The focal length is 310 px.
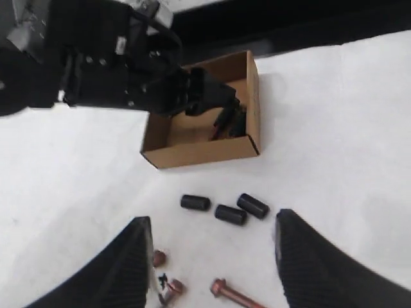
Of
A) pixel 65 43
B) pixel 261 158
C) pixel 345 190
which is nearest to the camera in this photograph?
pixel 65 43

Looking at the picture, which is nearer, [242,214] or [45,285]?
[242,214]

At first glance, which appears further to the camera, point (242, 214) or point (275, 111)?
point (275, 111)

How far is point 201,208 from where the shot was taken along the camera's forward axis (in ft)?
1.225

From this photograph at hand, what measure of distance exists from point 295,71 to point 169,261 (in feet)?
1.006

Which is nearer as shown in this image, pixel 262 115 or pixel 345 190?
pixel 345 190

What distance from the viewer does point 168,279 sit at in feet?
1.148

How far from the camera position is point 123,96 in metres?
0.308

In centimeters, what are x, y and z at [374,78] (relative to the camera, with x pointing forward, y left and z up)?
(39.6, -20.9, 7.8)

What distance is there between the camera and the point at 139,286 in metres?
0.100

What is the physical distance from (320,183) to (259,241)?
0.301 feet

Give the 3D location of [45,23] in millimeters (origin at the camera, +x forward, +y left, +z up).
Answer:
(249, 127, 92)

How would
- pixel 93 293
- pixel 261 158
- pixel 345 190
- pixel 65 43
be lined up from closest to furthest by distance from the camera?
pixel 93 293 → pixel 65 43 → pixel 345 190 → pixel 261 158

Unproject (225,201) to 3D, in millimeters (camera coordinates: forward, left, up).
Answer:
(377, -22, -73)

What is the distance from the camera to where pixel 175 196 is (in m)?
0.409

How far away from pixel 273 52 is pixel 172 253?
1.090ft

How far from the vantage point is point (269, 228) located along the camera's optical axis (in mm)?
338

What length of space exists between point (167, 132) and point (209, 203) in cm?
14.8

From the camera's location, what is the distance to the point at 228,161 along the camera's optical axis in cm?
40.7

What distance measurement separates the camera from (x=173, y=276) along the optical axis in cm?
34.9

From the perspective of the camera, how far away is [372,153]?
13.49 inches

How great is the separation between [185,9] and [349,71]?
302 mm

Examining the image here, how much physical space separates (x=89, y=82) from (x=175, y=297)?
0.776 ft
